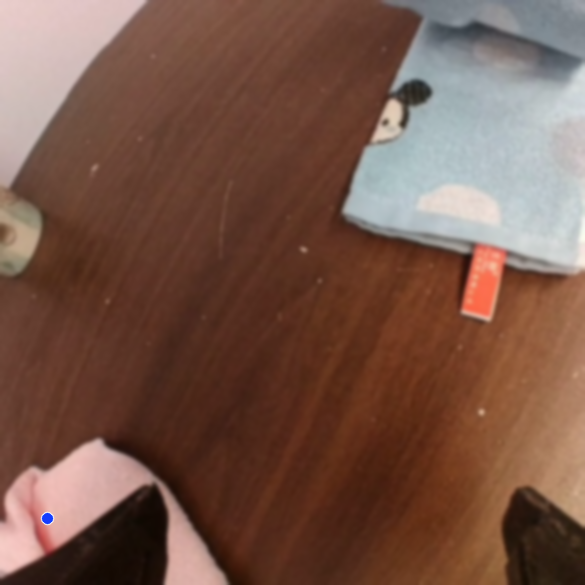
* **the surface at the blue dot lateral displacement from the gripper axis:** left: 19.4 cm
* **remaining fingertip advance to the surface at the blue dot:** 6.3 cm
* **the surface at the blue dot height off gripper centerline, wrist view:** down: 13.0 cm
